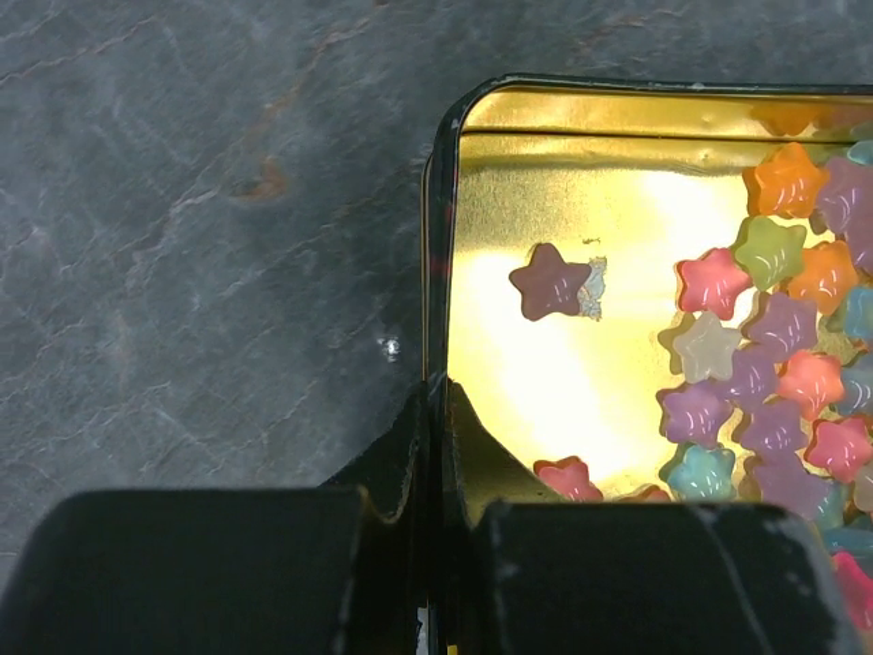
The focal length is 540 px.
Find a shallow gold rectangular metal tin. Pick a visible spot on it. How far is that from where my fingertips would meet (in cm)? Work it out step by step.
Where the fingertips would meet: pixel (438, 396), depth ≈ 14.9 cm
Shallow gold rectangular metal tin: pixel (625, 178), depth ≈ 15.7 cm
Forward = object depth − fingertip depth = 15.7 − 14.9 = 0.8 cm
Right of the fingertips ≈ 5.5 cm
Down from the fingertips ≈ -6.3 cm
Total distance = √(forward² + right² + down²) = √(0.8² + 5.5² + (-6.3)²) = 8.4 cm
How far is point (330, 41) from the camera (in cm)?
17.1
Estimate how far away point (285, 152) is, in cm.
17.6
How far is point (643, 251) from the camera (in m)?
0.159
